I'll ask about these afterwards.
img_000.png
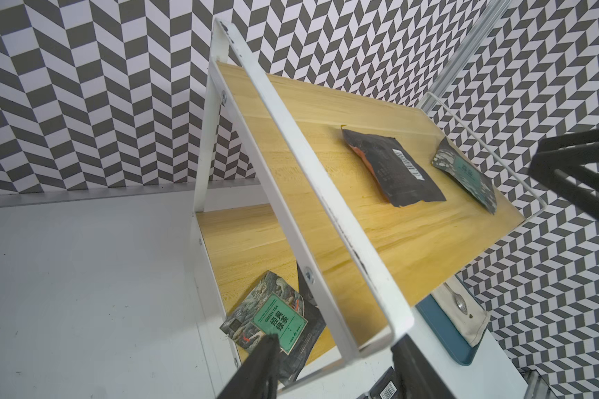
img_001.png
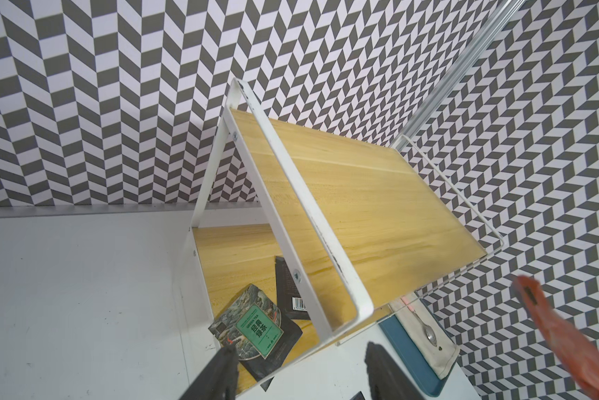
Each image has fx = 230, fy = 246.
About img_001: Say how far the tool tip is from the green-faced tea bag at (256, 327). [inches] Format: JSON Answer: {"value_in": 7.6}
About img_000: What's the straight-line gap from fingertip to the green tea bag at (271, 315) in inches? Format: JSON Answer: {"value_in": 6.4}
